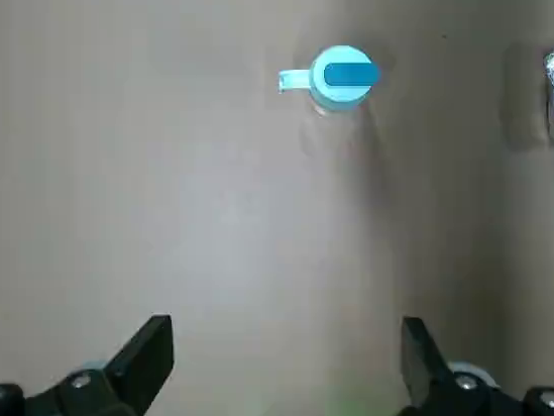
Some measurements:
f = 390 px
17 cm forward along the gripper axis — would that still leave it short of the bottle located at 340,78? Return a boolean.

true

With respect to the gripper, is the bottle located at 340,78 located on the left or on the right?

right

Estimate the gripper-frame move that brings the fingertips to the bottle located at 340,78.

3.4 cm to the right; 13.7 cm up; 24.9 cm forward

